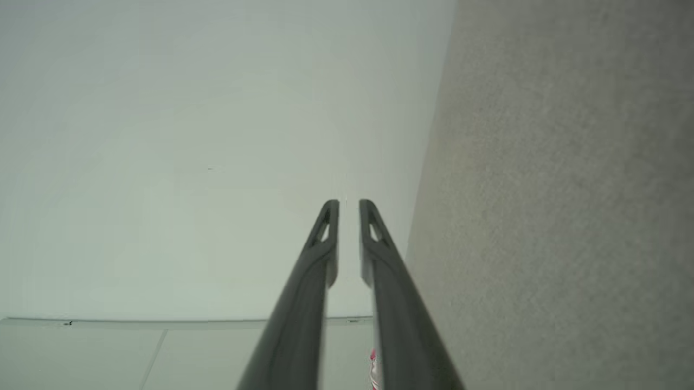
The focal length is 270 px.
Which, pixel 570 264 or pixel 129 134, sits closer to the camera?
pixel 570 264

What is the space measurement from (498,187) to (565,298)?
0.275ft

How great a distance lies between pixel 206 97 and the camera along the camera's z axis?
21.80 inches

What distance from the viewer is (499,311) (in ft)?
0.65

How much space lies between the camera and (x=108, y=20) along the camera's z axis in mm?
478

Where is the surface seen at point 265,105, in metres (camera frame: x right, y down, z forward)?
(-0.173, -0.188, 0.570)

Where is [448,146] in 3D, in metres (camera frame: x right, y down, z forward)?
(0.110, -0.049, 0.282)

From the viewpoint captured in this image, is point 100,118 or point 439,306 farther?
point 100,118

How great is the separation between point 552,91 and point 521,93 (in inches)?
1.01

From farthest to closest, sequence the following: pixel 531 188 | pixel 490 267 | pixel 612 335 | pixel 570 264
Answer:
1. pixel 490 267
2. pixel 531 188
3. pixel 570 264
4. pixel 612 335

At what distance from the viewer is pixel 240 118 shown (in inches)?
22.73

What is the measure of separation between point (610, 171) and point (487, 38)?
0.15 meters

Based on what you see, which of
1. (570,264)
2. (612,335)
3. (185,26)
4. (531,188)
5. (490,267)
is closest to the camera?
(612,335)

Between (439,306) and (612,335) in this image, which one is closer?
(612,335)

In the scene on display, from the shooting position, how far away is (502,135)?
191 millimetres

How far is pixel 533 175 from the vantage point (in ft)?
0.53

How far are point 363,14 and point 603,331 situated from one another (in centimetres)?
55.5

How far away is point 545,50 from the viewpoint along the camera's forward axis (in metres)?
0.15

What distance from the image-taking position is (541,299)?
0.517 ft

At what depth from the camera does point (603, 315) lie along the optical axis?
0.394ft

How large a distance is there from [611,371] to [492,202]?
11.8 centimetres

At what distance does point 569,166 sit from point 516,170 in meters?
0.04

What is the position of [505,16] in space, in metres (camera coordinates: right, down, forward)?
(0.114, -0.126, 0.183)
